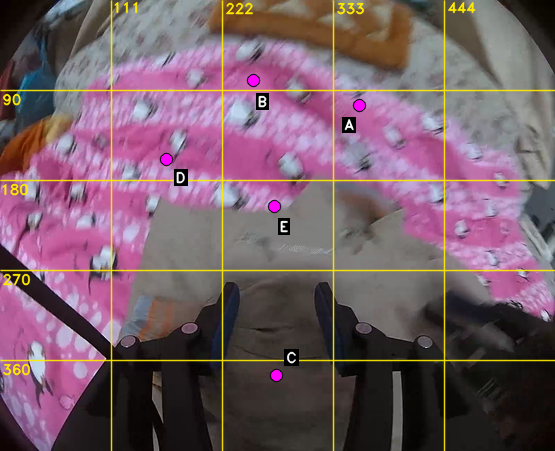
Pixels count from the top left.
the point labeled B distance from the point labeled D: 19.3 cm.
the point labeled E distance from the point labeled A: 22.5 cm.
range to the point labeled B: 28.8 cm.
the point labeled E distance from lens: 31.5 cm.
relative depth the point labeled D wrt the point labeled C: 17.2 cm.
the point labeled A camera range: 29.4 cm.
